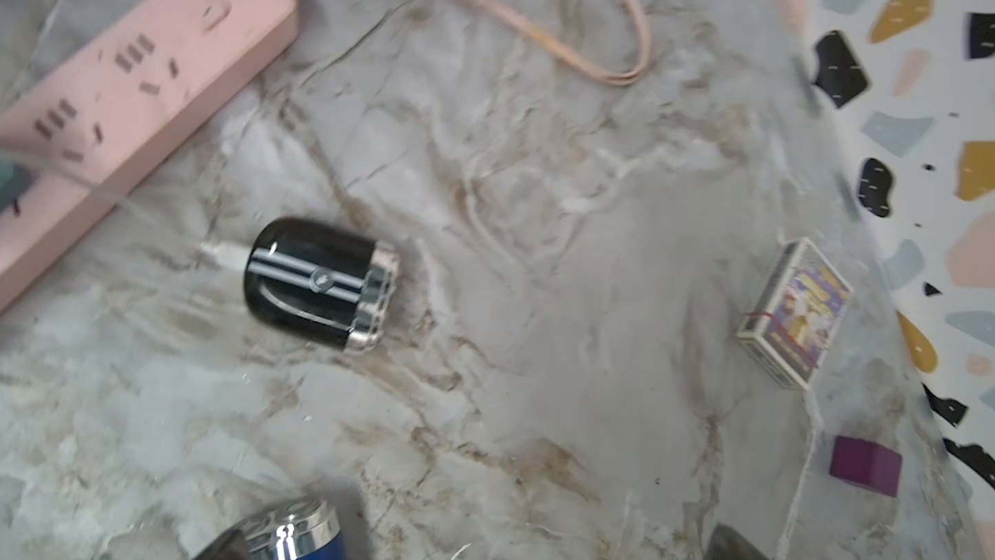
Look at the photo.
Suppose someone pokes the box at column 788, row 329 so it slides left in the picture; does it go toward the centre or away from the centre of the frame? Toward the centre
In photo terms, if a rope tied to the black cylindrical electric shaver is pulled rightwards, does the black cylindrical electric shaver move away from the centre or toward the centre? Toward the centre
